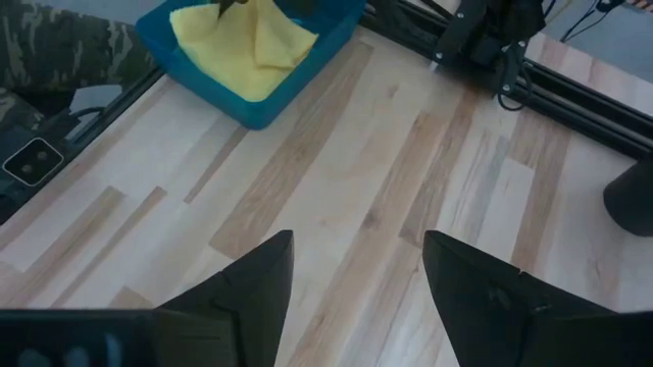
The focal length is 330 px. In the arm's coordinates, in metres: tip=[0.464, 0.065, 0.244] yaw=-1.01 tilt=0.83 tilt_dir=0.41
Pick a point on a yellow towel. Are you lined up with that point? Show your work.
Yellow towel: pixel (248, 47)
Spot straight below the gripper: (299, 314)
Error right in the image ≈ -0.081 m
Error up in the image ≈ 0.314 m
Image right, in the arm's axes = (cos(yaw), sin(yaw)) = (cos(-1.01), sin(-1.01)) = (0.532, -0.847)
Image up, in the arm's axes = (-sin(yaw), cos(yaw)) = (0.847, 0.532)
Move = error right · image right + error up · image up = -0.081 · (0.532, -0.847) + 0.314 · (0.847, 0.532) = (0.223, 0.236) m
Target = tip + move = (0.464, 0.065) + (0.223, 0.236) = (0.687, 0.301) m
Distance to move = √(0.223² + 0.236²) = 0.325 m
Lined up (within 0.02 m)? 0.325 ≥ 0.02, so no
